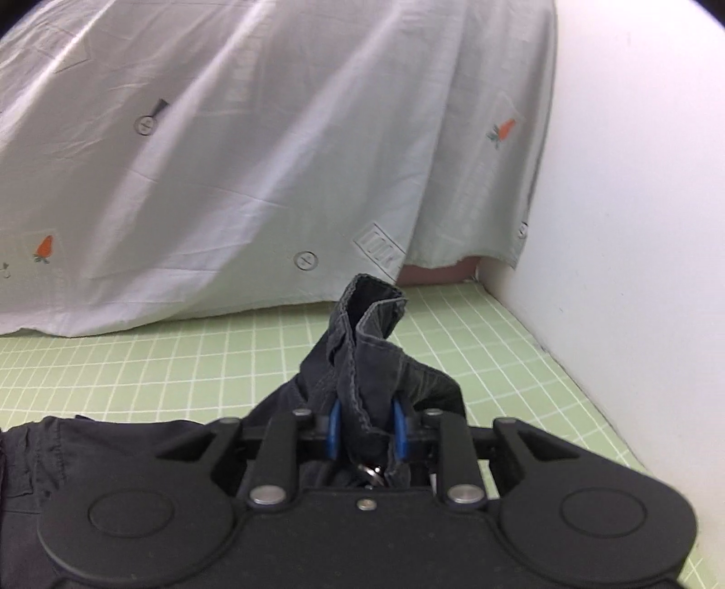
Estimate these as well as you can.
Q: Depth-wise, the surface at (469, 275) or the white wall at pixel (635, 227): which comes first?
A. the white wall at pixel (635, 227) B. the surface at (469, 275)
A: A
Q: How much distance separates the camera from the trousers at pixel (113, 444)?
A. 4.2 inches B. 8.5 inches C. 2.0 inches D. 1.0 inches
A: B
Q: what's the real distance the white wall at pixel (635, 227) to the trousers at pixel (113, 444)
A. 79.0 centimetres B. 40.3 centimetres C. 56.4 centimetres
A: C
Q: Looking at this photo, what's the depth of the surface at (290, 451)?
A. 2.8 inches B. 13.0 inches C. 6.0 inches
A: A
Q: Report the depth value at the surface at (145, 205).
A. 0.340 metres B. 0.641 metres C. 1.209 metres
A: A
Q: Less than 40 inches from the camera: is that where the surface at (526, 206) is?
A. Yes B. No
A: A
